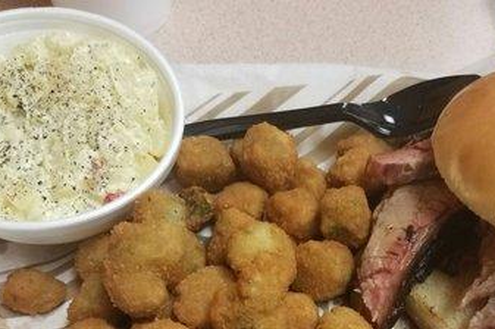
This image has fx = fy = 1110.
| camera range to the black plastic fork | 479 mm |
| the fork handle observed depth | 475 mm |
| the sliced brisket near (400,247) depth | 434 mm |
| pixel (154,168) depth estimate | 446 mm |
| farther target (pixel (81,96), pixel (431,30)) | pixel (431,30) |
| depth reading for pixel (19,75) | 453 mm |
